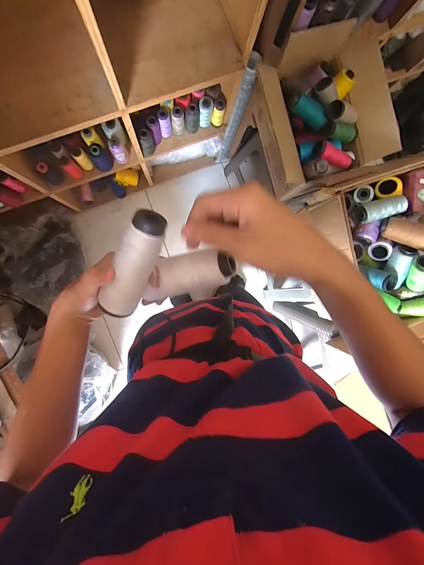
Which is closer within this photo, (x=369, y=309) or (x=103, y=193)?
(x=369, y=309)

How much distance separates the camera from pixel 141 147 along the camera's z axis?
2.855ft

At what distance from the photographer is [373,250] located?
26.89 inches

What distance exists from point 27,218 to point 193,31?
98.8 centimetres

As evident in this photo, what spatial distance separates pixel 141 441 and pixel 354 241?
0.65m

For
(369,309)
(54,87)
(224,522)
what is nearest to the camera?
(224,522)

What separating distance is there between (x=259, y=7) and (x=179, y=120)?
0.39 m

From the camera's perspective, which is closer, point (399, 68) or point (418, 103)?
point (399, 68)

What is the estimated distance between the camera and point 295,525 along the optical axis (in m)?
0.16

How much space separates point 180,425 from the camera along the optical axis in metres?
0.24

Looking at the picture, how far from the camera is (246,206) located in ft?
0.68

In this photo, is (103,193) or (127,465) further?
(103,193)

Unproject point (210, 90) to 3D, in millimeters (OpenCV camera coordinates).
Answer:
(-4, -614, 863)

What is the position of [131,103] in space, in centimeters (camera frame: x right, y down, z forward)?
(-19.3, -43.2, 64.8)

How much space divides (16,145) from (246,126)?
784mm

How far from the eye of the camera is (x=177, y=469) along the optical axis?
19.9 cm

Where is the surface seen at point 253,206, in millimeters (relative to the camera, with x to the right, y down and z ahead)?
(32, -58, 205)

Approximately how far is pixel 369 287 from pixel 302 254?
0.07 m

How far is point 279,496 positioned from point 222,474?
0.129ft

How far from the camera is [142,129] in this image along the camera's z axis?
32.83 inches

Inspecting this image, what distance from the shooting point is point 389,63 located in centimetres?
100.6

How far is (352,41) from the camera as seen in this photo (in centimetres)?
69.7

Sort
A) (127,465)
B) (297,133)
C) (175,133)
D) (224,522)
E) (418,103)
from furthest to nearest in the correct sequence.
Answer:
1. (418,103)
2. (175,133)
3. (297,133)
4. (127,465)
5. (224,522)
